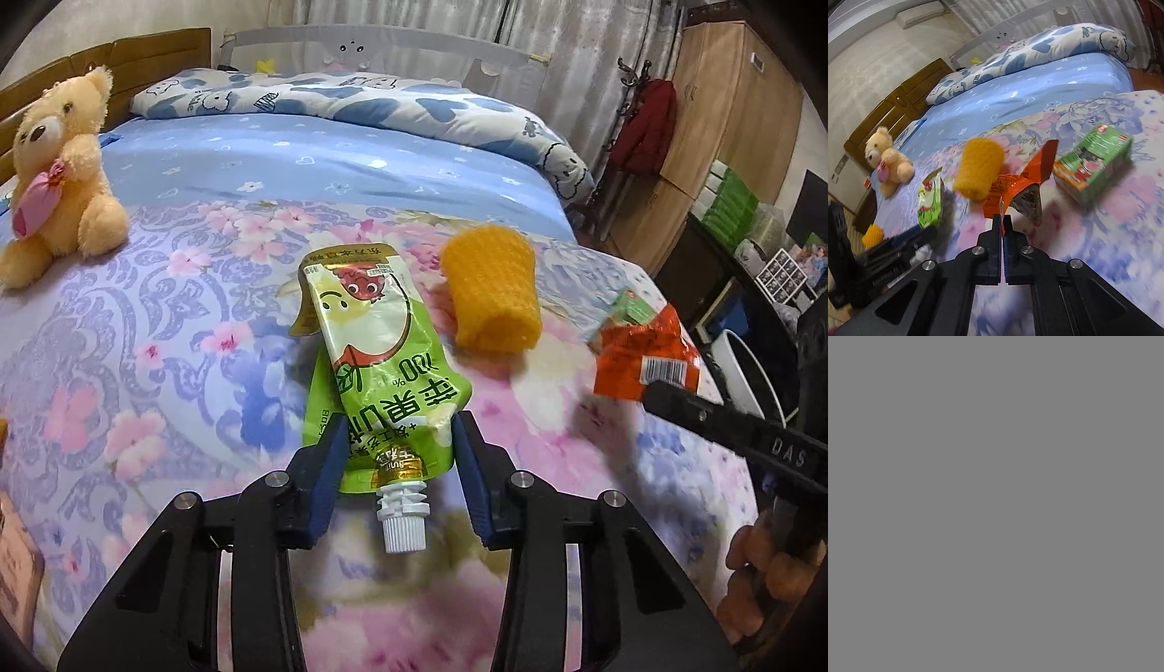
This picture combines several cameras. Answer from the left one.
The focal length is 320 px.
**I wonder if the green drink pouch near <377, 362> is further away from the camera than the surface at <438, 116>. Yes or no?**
no

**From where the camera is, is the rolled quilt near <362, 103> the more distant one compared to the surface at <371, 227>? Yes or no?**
yes

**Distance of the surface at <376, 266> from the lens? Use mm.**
about 152 mm

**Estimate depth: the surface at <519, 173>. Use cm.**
about 65.4 cm

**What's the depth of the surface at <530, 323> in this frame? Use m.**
about 0.173 m

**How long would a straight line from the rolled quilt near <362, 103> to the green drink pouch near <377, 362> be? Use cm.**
about 99.7 cm

